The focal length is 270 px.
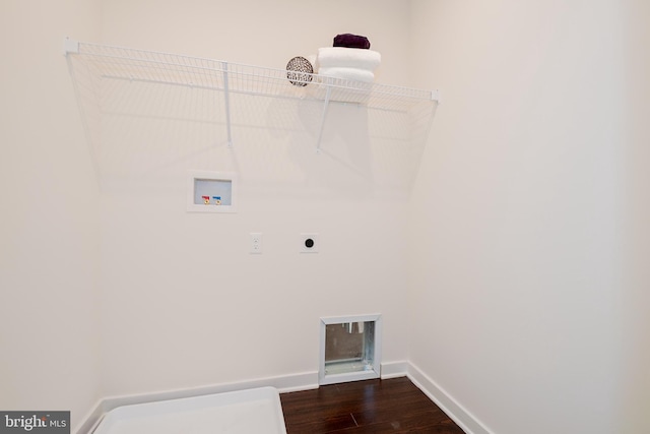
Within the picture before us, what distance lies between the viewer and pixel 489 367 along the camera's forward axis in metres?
1.32

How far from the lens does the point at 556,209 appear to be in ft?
3.39

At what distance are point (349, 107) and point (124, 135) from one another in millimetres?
1347

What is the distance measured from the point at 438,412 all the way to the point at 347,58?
6.73 feet

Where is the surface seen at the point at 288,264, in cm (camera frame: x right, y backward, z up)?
(-23, -175, -31)

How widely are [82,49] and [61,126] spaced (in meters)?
0.43

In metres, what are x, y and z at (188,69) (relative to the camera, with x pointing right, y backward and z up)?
(-0.78, -1.56, 0.84)

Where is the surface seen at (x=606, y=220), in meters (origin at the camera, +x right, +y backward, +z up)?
(0.91, -0.89, -0.01)

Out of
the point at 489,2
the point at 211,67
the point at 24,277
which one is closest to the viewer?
the point at 24,277

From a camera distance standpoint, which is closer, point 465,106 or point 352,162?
point 465,106

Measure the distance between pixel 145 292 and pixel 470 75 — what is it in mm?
2134

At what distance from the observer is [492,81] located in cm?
132

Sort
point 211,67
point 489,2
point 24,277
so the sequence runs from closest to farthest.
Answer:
point 24,277 → point 489,2 → point 211,67

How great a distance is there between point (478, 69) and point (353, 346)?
72.9 inches

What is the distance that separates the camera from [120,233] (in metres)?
1.51

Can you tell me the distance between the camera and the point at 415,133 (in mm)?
1900

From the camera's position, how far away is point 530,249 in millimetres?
1127

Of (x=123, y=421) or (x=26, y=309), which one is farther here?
(x=123, y=421)

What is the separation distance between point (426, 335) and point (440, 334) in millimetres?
147

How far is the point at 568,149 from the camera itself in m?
1.00

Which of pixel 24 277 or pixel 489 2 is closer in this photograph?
pixel 24 277

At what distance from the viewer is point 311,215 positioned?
1783mm

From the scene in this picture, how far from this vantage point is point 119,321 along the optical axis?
4.97ft
